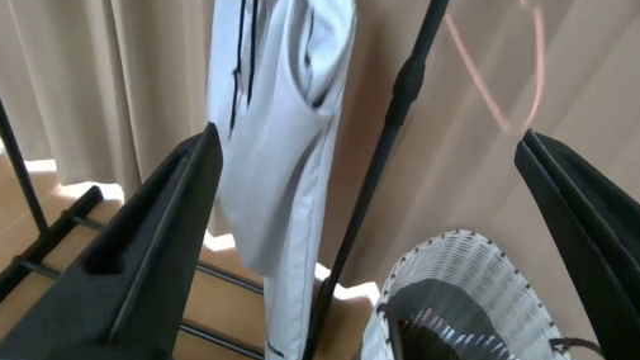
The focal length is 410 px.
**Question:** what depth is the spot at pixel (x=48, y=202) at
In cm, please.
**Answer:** 118.1 cm

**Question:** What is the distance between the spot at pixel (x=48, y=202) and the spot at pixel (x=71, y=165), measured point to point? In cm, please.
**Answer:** 14.8 cm

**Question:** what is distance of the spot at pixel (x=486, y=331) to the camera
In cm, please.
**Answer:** 86.3 cm

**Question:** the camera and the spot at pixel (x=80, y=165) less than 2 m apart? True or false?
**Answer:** true

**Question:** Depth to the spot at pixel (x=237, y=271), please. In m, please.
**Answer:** 1.143 m

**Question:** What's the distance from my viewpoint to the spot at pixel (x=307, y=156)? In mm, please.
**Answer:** 348 mm

